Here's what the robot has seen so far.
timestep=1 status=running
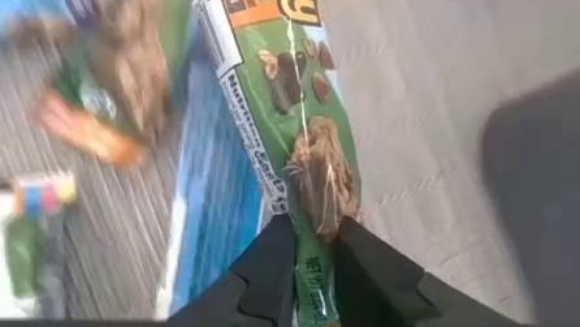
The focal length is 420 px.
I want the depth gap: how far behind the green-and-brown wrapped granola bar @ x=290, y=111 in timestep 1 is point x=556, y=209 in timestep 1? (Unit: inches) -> 2.4 inches
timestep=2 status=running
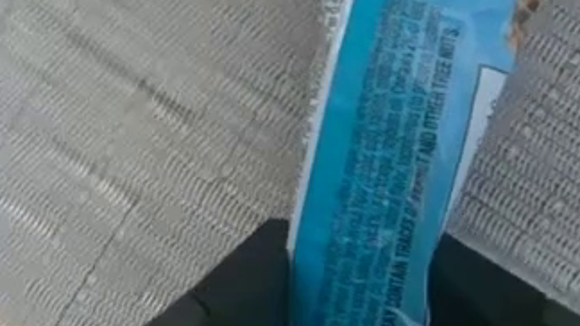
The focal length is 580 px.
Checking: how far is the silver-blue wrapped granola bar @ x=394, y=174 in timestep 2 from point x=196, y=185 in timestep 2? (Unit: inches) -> 1.7 inches
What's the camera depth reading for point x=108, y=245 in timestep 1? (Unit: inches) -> 5.1 inches
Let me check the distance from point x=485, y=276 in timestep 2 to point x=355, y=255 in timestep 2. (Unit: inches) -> 0.7 inches
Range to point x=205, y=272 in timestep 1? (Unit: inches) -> 4.7 inches
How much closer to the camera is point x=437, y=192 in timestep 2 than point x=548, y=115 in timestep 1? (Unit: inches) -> 3.5 inches
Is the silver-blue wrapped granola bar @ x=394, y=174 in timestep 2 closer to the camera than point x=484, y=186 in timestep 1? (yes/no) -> yes
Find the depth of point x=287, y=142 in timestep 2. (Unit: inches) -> 4.3 inches
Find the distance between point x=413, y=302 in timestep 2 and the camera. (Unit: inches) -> 3.4 inches
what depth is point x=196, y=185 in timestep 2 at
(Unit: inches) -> 4.4 inches
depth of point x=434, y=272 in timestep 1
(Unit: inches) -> 6.1 inches
